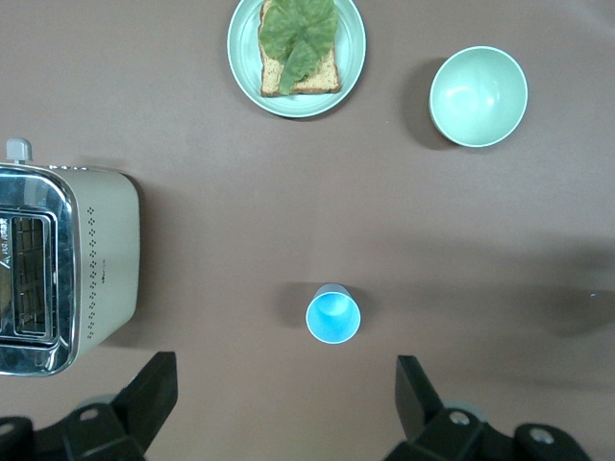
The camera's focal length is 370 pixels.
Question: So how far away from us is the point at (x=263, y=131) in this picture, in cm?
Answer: Along the camera's viewing axis, the point at (x=263, y=131) is 56.8 centimetres out.

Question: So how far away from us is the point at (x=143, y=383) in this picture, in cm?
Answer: The point at (x=143, y=383) lies at roughly 12.5 centimetres from the camera.

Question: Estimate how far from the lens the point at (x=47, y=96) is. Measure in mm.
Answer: The point at (x=47, y=96) is at a depth of 562 millimetres.

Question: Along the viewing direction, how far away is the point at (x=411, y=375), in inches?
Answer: Along the camera's viewing axis, the point at (x=411, y=375) is 5.2 inches out.

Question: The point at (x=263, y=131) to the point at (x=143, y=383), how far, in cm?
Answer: The estimated distance from the point at (x=143, y=383) to the point at (x=263, y=131) is 49.0 centimetres.

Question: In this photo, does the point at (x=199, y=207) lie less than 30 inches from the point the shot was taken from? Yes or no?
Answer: yes

